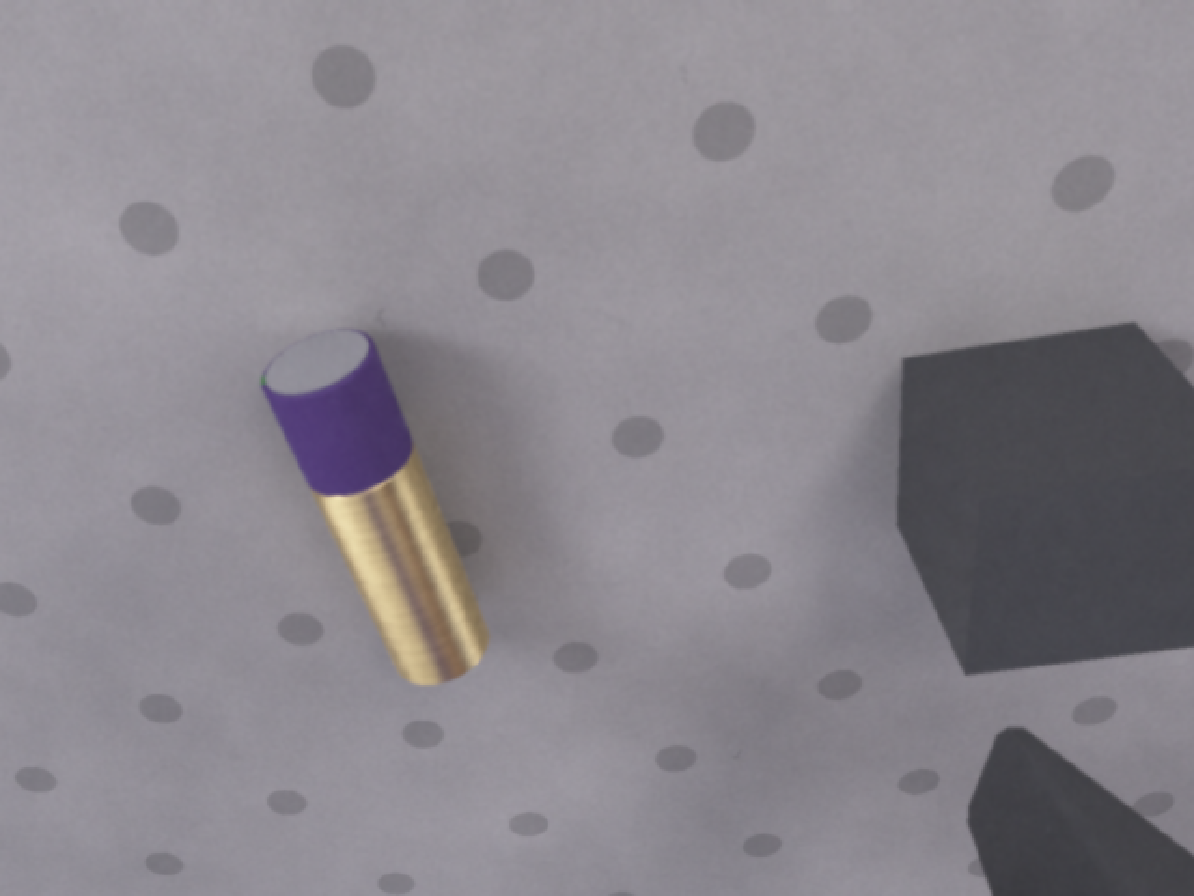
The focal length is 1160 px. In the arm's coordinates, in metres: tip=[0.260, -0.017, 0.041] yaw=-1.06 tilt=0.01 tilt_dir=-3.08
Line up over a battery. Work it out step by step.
Battery: at (377, 503)
Spot straight below the gripper: (476, 505)
Offset right in the picture ≈ -0.012 m
Offset up in the picture ≈ 0.012 m
Picture right, in the arm's axes = (cos(yaw), sin(yaw)) = (cos(-1.06), sin(-1.06)) = (0.489, -0.872)
Picture up, in the arm's axes = (-sin(yaw), cos(yaw)) = (0.872, 0.489)
Move = offset right * picture right + offset up * picture up = -0.012 * (0.489, -0.872) + 0.012 * (0.872, 0.489) = (0.005, 0.016) m
New position = tip + move = (0.260, -0.017) + (0.005, 0.016) = (0.265, -0.001) m
Distance to move = sqrt(0.005^2 + 0.016^2) = 0.017 m
Lined up before moving (within 0.02 m)? 0.017 < 0.02, so yes
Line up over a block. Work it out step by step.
Block: at (1068, 499)
Spot straight below the gripper: (476, 505)
Offset right in the picture ≈ 0.063 m
Offset up in the picture ≈ 0.023 m
Picture right, in the arm's axes = (cos(yaw), sin(yaw)) = (cos(-1.06), sin(-1.06)) = (0.489, -0.872)
Picture up, in the arm's axes = (-sin(yaw), cos(yaw)) = (0.872, 0.489)
Move = offset right * picture right + offset up * picture up = 0.063 * (0.489, -0.872) + 0.023 * (0.872, 0.489) = (0.051, -0.044) m
New position = tip + move = (0.260, -0.017) + (0.051, -0.044) = (0.311, -0.061) m
Distance to move = sqrt(0.051^2 + (-0.044)^2) = 0.067 m
Lined up before moving (within 0.02 m)? 0.067 >= 0.02, so no
